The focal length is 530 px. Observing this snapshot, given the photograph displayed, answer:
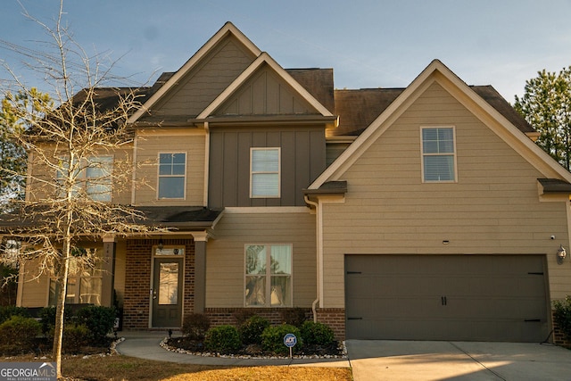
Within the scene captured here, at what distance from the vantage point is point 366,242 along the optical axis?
41.6 ft

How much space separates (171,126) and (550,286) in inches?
422

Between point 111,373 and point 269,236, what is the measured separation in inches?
254

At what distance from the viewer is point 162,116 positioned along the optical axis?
15781 millimetres

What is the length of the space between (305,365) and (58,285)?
30.4ft

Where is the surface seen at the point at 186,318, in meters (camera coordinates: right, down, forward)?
(-2.28, 2.98, 12.30)

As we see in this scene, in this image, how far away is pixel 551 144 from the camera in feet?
88.6

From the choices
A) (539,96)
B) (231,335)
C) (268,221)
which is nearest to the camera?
(231,335)

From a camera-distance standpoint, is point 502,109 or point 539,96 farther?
point 539,96

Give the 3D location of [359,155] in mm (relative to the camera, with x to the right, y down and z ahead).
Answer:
(1790, -846, 12914)

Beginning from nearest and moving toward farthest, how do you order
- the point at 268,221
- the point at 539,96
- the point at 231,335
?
the point at 231,335, the point at 268,221, the point at 539,96

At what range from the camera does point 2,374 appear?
26.7 ft

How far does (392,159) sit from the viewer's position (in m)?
12.9

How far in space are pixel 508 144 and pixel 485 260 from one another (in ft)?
9.34

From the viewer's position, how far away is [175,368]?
9.38m

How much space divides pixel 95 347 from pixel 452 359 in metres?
7.63

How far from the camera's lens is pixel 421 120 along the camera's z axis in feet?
42.9

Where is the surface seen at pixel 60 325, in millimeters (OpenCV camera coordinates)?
(-3718, 2223, 8766)

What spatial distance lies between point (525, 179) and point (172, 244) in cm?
964

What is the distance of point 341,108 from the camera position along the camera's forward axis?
17297 mm

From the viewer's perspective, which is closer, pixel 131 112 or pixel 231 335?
pixel 231 335

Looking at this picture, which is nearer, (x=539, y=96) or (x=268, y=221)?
(x=268, y=221)

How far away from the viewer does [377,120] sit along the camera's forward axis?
12820 mm
